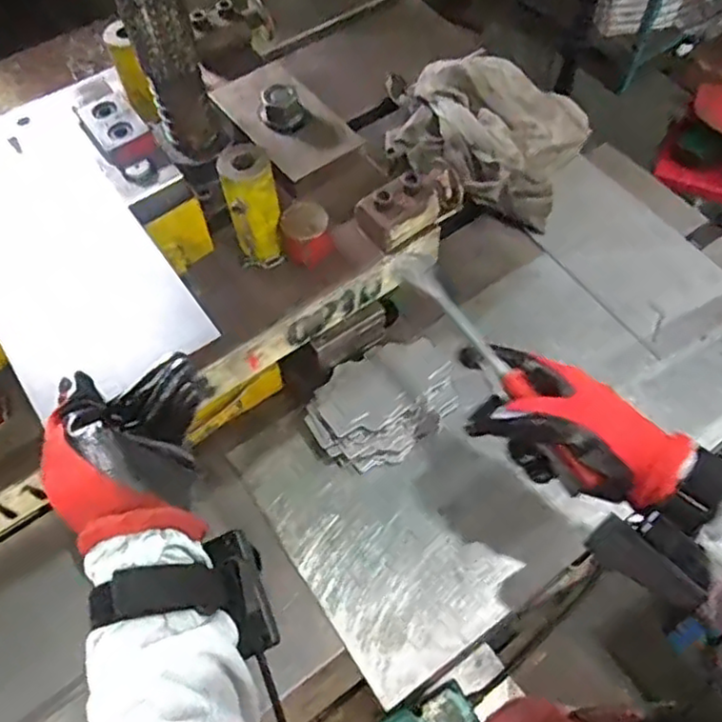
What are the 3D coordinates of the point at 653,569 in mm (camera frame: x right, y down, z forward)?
(181, 129, 412)

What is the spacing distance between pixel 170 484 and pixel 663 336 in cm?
52.1

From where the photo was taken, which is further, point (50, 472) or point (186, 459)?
point (186, 459)

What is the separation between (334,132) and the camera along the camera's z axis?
24.45 inches

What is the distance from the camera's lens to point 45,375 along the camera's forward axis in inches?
17.15

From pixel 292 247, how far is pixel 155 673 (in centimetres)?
34.8

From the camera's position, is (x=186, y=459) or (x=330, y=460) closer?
(x=186, y=459)

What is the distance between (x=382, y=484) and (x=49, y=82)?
3.439 feet

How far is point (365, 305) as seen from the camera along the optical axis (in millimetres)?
606

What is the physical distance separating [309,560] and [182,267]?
273mm

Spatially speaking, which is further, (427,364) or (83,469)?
(427,364)

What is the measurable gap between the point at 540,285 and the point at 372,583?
1.209 ft

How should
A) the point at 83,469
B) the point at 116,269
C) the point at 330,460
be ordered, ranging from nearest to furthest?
the point at 83,469
the point at 116,269
the point at 330,460

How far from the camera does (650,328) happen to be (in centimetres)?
68.3

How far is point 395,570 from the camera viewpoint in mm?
572

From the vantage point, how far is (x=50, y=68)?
1238 mm

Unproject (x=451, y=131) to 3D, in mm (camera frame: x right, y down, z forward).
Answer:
(106, -270, 786)

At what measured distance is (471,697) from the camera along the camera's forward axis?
125.5cm

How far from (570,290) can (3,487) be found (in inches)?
22.31

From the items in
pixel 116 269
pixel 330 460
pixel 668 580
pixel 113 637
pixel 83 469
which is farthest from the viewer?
pixel 330 460

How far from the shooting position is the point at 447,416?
2.076ft

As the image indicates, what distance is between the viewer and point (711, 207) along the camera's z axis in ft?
3.875

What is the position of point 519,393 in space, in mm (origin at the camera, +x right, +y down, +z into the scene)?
(110, 23, 464)
